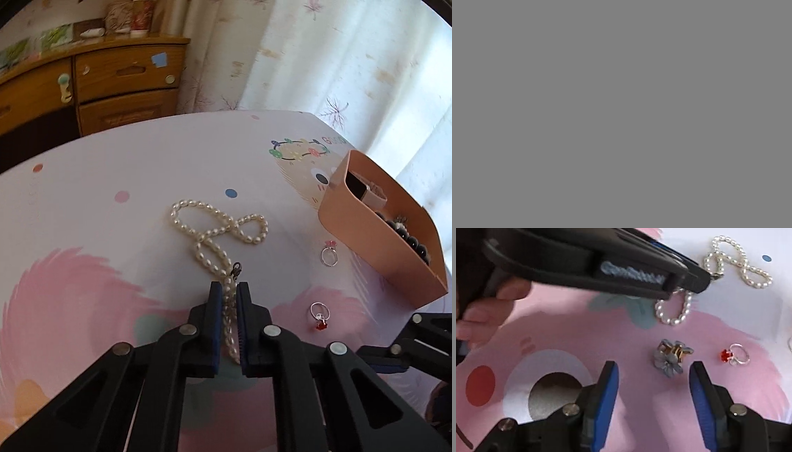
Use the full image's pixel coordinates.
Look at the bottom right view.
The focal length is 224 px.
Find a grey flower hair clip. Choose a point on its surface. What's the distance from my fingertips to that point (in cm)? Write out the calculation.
Where the fingertips would meet: at (655, 370), depth ≈ 12.9 cm
Grey flower hair clip: at (671, 355), depth ≈ 13.0 cm
Forward = object depth - fingertip depth = 13.0 - 12.9 = 0.1 cm
Right of the fingertips ≈ 0.9 cm
Down from the fingertips ≈ -0.9 cm
Total distance = sqrt(forward^2 + right^2 + down^2) = sqrt(0.1^2 + 0.9^2 + (-0.9)^2) = 1.3 cm
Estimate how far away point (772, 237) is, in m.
0.226
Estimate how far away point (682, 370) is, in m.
0.134
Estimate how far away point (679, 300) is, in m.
0.169
